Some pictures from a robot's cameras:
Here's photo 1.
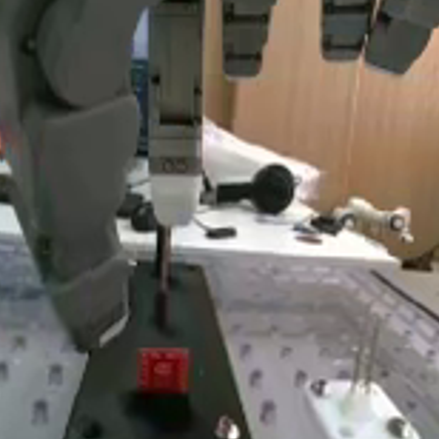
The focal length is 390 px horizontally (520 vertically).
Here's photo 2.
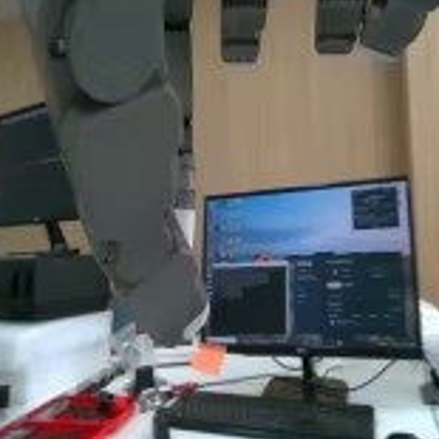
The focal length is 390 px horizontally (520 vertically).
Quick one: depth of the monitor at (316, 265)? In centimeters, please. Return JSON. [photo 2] {"estimate_cm": 97}
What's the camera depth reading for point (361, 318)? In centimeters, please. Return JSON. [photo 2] {"estimate_cm": 92}
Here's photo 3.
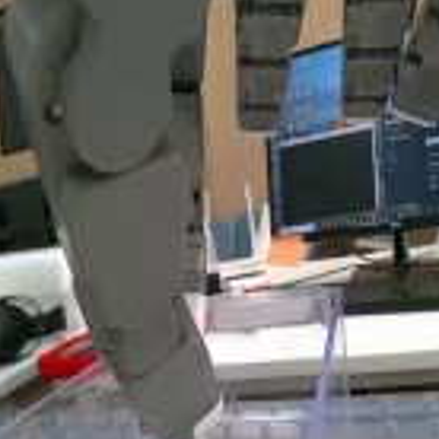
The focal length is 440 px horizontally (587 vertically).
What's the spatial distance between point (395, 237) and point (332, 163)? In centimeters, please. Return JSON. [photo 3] {"estimate_cm": 19}
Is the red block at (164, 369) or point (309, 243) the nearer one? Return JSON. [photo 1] {"estimate": "red block at (164, 369)"}
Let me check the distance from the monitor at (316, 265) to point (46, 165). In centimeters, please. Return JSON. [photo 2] {"estimate_cm": 90}
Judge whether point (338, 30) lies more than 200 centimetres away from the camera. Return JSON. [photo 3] {"estimate": true}
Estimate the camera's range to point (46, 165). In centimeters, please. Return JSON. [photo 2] {"estimate_cm": 130}
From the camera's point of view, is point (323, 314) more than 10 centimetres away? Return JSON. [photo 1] {"estimate": true}
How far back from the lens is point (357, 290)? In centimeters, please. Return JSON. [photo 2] {"estimate_cm": 93}
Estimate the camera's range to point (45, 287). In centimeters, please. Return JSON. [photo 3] {"estimate_cm": 98}
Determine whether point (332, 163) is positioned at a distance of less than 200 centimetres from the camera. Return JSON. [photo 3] {"estimate": true}
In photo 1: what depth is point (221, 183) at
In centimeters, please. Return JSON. {"estimate_cm": 103}
